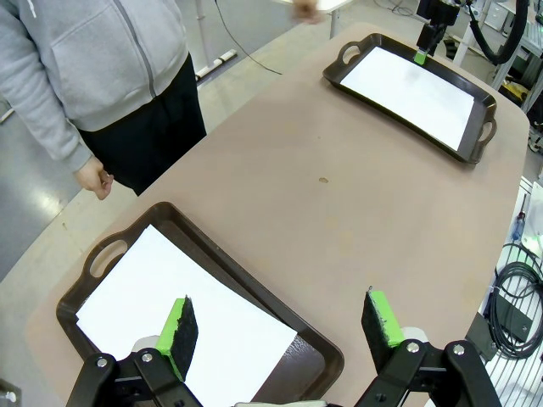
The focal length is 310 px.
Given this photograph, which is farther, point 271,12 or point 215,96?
point 271,12

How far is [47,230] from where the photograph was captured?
1.479 meters

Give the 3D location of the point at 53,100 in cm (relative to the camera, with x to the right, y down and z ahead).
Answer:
(-42.5, -20.7, 46.8)

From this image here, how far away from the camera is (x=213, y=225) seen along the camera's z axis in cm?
50.2

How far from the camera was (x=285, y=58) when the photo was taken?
6.805 ft

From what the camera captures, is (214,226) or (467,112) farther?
(467,112)

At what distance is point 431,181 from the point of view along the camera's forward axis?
0.529 metres

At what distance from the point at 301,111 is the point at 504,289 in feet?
2.065

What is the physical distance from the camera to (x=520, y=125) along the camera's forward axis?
602 millimetres

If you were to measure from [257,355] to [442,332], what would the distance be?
0.291 metres

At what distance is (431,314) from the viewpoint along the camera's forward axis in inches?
16.52

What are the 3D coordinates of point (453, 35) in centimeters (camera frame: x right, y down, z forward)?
(179.7, -167.9, 229.3)

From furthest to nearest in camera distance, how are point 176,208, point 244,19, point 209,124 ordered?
point 244,19 → point 209,124 → point 176,208

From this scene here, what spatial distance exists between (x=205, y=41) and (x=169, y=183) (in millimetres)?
1754

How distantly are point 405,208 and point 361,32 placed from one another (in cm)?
56.8

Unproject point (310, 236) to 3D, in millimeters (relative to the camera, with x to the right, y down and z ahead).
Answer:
(65, 48, 489)

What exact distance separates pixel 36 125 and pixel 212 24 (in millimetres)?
1914

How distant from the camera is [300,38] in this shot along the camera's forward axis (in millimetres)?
2200

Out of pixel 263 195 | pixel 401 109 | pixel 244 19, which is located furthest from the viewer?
pixel 244 19

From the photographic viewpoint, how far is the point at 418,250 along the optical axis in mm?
469

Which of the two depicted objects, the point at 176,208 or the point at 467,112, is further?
the point at 467,112

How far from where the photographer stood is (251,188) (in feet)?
1.748

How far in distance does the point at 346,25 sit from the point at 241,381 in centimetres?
272.2
